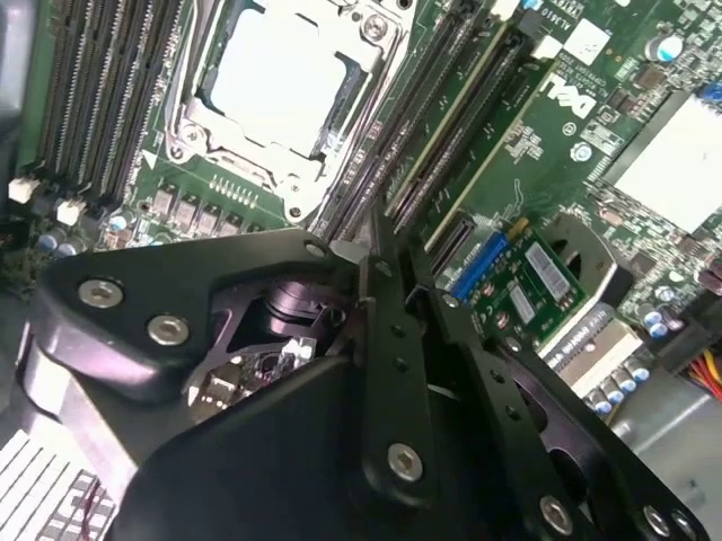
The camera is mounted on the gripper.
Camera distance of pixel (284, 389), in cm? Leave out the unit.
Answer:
7.8
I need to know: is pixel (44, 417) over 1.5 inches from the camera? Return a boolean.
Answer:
true
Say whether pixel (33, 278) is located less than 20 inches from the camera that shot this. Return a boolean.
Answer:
true
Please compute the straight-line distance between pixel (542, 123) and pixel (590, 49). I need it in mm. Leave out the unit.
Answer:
30
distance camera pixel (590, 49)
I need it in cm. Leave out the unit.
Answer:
16.6
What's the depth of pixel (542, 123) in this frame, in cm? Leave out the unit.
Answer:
18.0
